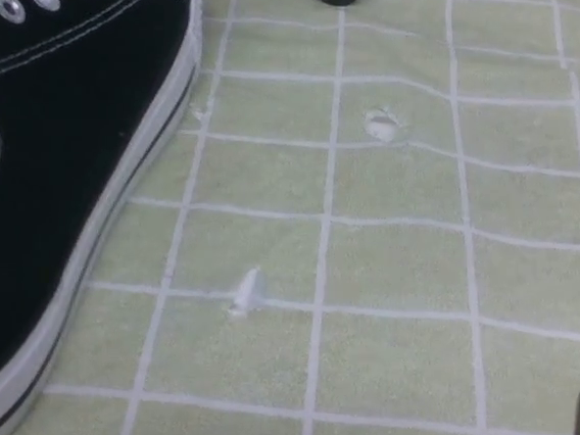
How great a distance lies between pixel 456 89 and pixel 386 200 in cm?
7.6

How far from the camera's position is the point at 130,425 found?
0.248 m

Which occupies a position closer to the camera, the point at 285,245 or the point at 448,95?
the point at 285,245

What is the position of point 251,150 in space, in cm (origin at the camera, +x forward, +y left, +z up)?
(33.5, 1.4, 2.4)

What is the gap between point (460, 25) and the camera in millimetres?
407

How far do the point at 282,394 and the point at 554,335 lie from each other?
0.087m

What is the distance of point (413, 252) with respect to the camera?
11.93 inches

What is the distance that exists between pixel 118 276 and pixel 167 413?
0.175 feet

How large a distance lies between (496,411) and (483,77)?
0.164 m

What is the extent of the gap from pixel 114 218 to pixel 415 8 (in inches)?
7.27

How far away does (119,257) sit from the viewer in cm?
29.2

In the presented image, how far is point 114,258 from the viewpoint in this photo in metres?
0.291

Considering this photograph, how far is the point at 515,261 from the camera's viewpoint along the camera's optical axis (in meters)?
0.303

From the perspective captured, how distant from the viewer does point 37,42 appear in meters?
0.262

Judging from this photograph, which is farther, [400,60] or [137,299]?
[400,60]

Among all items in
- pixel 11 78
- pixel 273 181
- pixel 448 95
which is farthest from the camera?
pixel 448 95

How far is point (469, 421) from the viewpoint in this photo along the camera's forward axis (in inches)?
10.13

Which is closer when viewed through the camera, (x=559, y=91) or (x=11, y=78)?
(x=11, y=78)

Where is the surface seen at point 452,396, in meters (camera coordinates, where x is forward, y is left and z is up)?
(0.263, -0.046, -0.051)

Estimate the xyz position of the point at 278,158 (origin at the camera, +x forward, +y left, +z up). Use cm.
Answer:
(33.3, 0.4, 2.1)

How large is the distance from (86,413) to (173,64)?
131mm

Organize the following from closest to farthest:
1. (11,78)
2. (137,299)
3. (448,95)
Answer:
(11,78) < (137,299) < (448,95)

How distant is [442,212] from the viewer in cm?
31.8
